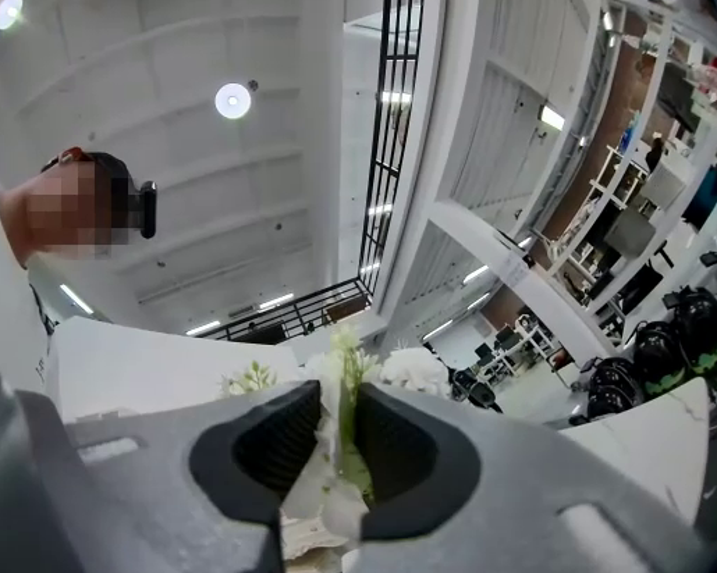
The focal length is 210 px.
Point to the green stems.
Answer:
(345, 416)

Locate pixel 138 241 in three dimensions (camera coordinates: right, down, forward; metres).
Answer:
(-5.369, -1.104, 3.551)

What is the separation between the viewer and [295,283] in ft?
24.299

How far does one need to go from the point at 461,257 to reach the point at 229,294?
6702 mm

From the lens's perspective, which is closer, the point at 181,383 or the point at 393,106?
the point at 181,383

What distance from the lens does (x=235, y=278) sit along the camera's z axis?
5944 mm

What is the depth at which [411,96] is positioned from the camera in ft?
6.414

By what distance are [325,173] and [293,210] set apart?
69.52 inches

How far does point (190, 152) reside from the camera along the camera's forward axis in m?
3.173

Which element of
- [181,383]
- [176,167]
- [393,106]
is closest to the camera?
[181,383]

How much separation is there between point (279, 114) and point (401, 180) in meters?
3.689

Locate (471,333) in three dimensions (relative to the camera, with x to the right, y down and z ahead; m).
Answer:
(3.916, 1.611, 6.926)

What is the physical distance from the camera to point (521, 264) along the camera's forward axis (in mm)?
1469

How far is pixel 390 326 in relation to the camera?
425.4 cm

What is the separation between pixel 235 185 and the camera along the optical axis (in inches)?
166.90

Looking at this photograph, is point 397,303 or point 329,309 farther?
point 329,309

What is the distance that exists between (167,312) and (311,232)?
5423mm

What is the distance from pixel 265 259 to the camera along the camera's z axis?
6.078m
